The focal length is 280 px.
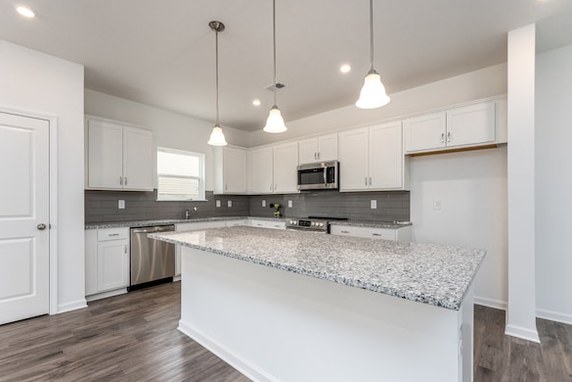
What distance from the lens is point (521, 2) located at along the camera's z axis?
7.24 ft

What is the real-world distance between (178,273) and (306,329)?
308 centimetres

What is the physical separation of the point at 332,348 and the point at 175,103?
4026 mm

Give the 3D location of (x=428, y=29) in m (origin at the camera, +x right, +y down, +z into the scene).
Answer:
(1.26, -1.43, 2.52)

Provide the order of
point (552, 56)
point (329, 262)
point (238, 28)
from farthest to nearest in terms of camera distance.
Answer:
point (552, 56) → point (238, 28) → point (329, 262)

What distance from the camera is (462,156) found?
3425mm

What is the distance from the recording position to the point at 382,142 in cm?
376

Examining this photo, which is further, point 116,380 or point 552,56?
point 552,56

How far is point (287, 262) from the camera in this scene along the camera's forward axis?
53.3 inches

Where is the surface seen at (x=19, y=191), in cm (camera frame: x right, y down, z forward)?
(-266, 1, 267)

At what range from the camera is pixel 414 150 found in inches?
138

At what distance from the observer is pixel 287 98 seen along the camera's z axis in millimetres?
4132

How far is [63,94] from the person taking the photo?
294 cm

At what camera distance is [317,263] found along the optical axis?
1.32 metres

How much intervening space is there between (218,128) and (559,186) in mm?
3431

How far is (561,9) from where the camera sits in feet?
7.57

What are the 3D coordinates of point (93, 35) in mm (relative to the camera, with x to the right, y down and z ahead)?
(-1778, -1427, 2503)

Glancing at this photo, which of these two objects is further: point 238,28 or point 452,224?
point 452,224

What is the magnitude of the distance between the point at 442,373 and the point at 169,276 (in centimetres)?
377

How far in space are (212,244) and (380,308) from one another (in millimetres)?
1091

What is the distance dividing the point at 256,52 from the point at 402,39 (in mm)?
1410

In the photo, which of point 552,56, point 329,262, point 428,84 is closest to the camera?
point 329,262

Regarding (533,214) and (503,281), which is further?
(503,281)
